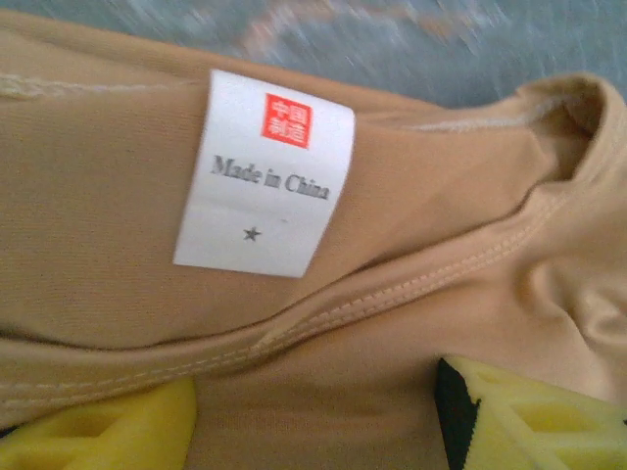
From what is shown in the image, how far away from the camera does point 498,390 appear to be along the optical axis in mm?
81

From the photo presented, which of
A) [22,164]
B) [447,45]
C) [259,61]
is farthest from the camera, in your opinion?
[447,45]

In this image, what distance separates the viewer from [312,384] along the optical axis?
107 millimetres

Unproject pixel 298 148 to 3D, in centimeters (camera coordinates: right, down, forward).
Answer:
(-0.2, -1.9, 8.2)

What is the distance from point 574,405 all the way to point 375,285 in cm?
5.1

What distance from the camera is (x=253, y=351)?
0.322ft

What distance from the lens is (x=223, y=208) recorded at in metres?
0.083

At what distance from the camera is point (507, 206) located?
126 mm

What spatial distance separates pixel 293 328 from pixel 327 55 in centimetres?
7.9

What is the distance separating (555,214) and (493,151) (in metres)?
0.038

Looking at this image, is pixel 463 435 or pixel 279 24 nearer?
pixel 463 435

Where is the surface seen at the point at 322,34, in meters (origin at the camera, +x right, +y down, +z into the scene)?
(0.004, -0.059, 0.112)

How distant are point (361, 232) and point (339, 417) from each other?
0.054 meters

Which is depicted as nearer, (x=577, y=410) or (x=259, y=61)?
(x=577, y=410)

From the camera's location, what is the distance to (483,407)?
0.076 m

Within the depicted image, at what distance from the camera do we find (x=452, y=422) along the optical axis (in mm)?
90

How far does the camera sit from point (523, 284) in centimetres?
13.5

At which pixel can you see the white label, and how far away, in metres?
[263,175], 0.082 metres
